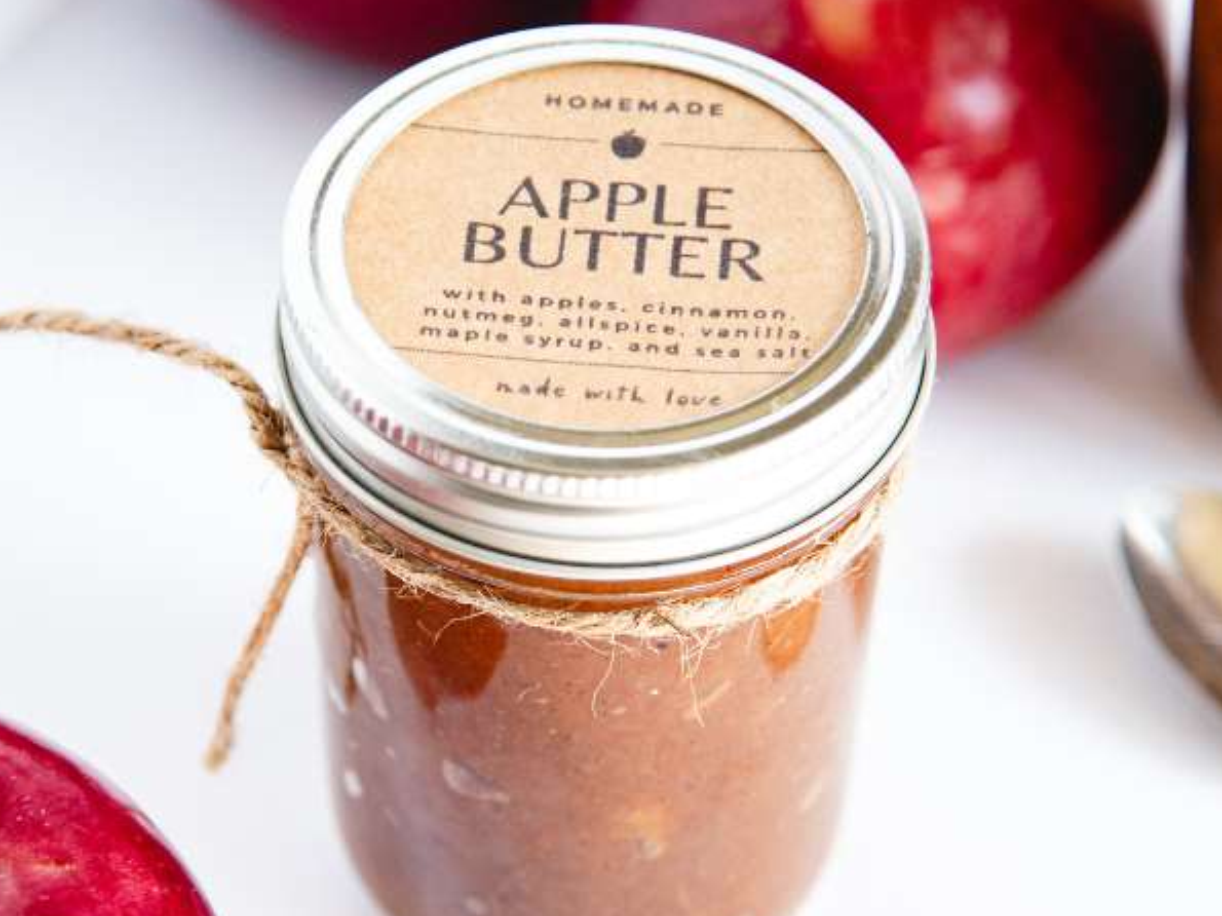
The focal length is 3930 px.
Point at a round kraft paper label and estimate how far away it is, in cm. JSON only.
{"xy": [606, 245], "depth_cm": 44.4}
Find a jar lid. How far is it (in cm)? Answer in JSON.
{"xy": [602, 304], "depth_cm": 43.8}
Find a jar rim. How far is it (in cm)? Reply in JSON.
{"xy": [606, 469], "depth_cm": 42.0}
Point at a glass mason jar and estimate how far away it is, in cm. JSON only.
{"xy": [600, 489], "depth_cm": 41.9}
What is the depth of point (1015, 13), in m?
0.535
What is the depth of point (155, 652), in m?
0.534
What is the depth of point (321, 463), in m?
0.437
